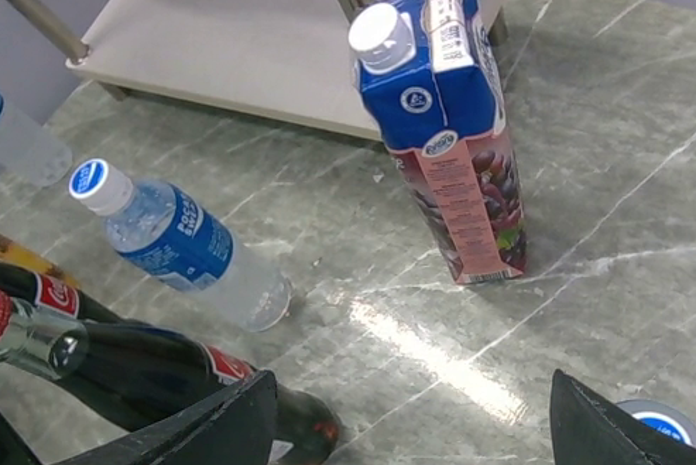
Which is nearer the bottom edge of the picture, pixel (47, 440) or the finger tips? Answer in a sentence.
Pixel (47, 440) is nearer the bottom of the picture than the finger tips.
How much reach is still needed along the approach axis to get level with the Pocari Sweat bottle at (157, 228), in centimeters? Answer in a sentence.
Moving straight along its axis, the tool tip reaches the level of the Pocari Sweat bottle at (157, 228) after 20.4 cm.
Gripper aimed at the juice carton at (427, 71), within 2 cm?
Yep
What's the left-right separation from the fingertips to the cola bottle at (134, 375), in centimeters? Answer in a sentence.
The arm's lateral step to align the jaws with the cola bottle at (134, 375) is 14.3 cm to the left.
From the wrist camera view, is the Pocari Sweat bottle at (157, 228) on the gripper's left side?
Yep
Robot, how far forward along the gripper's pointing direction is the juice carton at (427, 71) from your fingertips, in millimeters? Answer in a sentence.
Along where the gripper points, the separation between its tips and the juice carton at (427, 71) is 186 mm.
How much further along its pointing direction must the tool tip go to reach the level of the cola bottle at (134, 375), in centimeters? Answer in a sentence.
Only counting the approach direction, the cola bottle at (134, 375) is forward of the fingertip plane by 7.2 cm.
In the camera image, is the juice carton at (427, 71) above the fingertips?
Yep.
